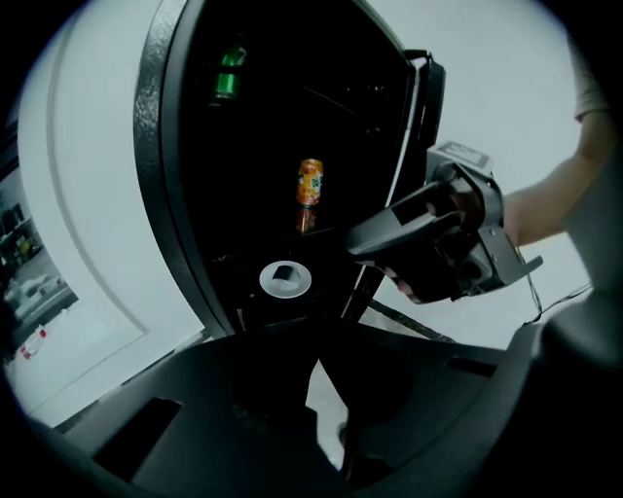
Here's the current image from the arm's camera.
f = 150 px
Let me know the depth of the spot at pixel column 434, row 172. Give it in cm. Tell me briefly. Around 10.2 centimeters.
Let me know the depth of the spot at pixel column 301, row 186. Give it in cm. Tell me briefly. The spot at pixel column 301, row 186 sits about 34.1 centimeters away.
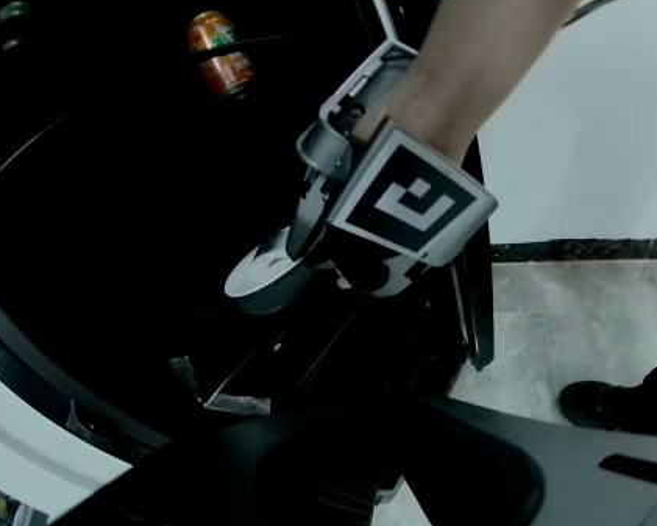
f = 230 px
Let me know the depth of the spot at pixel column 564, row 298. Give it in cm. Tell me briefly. Around 44.3 centimeters.
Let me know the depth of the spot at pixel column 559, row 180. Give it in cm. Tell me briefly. The spot at pixel column 559, row 180 sits about 41.7 centimeters away.
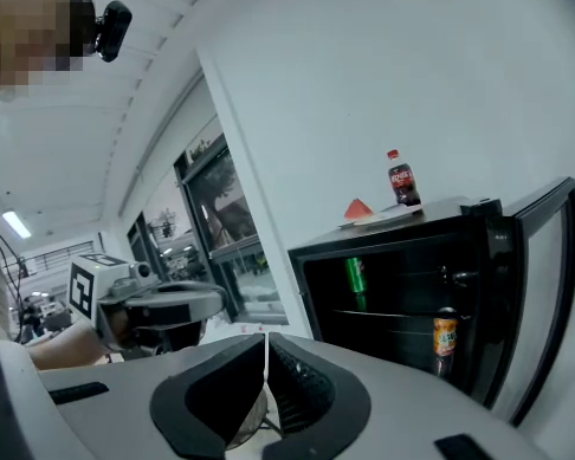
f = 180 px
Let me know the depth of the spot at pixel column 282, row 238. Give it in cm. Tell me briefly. Around 84.6 centimeters.
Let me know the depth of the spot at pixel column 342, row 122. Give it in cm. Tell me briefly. The spot at pixel column 342, row 122 sits about 62.7 centimeters away.
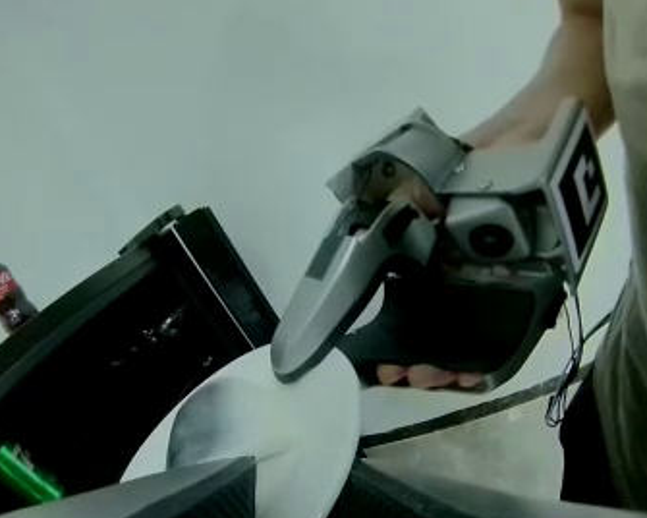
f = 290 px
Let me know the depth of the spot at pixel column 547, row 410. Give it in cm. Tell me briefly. Around 81.6 centimeters.
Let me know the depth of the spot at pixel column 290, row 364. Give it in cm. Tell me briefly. The spot at pixel column 290, row 364 sits about 13.0 centimeters away.
